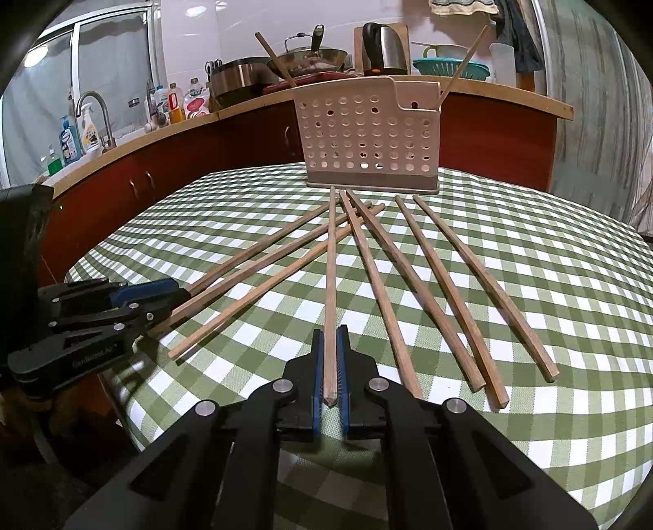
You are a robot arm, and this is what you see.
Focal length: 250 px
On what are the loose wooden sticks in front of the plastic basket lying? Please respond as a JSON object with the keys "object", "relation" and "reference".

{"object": "wooden sticks", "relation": "on", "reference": "checkered tablecloth"}

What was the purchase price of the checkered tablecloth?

The photo does not show what the tablecloth cost.

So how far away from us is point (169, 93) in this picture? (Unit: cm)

Maybe 80.8 cm.

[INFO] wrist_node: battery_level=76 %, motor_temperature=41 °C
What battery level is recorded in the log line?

The recorded battery level is 76 %.

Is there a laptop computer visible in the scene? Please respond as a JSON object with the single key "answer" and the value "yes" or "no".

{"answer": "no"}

